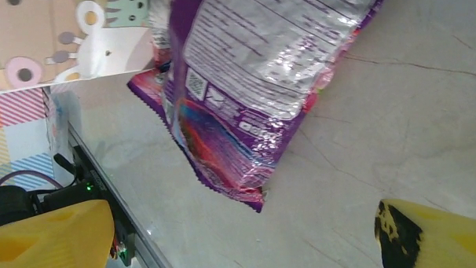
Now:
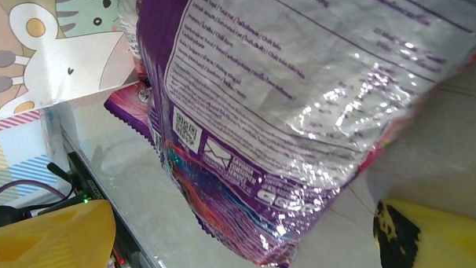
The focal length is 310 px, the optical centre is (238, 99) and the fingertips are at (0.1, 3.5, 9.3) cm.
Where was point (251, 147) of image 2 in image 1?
[237, 90]
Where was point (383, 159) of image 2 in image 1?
[324, 110]
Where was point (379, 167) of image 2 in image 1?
[321, 114]
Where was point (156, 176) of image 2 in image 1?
[160, 153]
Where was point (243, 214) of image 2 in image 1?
[229, 143]
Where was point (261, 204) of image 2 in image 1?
[242, 133]
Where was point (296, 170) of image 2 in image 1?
[264, 104]
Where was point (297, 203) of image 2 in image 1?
[265, 131]
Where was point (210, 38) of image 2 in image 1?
[216, 22]
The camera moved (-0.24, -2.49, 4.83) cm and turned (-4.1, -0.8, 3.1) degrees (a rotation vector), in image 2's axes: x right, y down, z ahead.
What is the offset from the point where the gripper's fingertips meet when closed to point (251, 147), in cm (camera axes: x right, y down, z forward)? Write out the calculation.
Same point in image 1: (237, 90)
Lens distortion: small
Corrected for the turn = (237, 90) rotated by (4.1, 0.8, -3.1) degrees = (240, 68)
Parallax in y = 68 - 147 = -79 px
Pixels from centre = 68 - 99 = -31 px
Depth = (focal length * move down - pixels from centre * move ahead) / parallax = (310 * (-2.49) - (-31) * 4.83) / (-79) = (-771.9 - (-149.73)) / (-79) = -622.17 / (-79) = 7.9 cm
Right of the camera = (x - centre x) * depth / focal length = (251 - 238) * 7.9 / 310 = 0.3 cm
Down from the camera = (y - centre y) * depth / focal length = (147 - 99) * 7.9 / 310 = 1.2 cm
Offset = (right, down, depth) - fingertips = (0.3, 1.2, 7.9) - (0.1, 3.5, 9.3) = (0.2, -2.3, -1.4) cm
Between the fingers? no
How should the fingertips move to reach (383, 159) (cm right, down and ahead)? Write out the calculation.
Same point in image 1: (324, 110)
Lens distortion: small
Corrected for the turn = (324, 110) rotated by (4.1, 0.8, -3.1) degrees = (329, 83)
Parallax in y = 83 - 159 = -76 px
Pixels from centre = 83 - 99 = -16 px
Depth = (focal length * move down - pixels from centre * move ahead) / parallax = (310 * (-2.49) - (-16) * 4.83) / (-76) = (-771.9 - (-77.28)) / (-76) = -694.62 / (-76) = 9.1 cm
Right of the camera = (x - centre x) * depth / focal length = (383 - 238) * 9.1 / 310 = 4.3 cm
Down from the camera = (y - centre y) * depth / focal length = (159 - 99) * 9.1 / 310 = 1.8 cm
Offset = (right, down, depth) - fingertips = (4.3, 1.8, 9.1) - (0.1, 3.5, 9.3) = (4.2, -1.7, -0.2) cm
Between the fingers? maybe
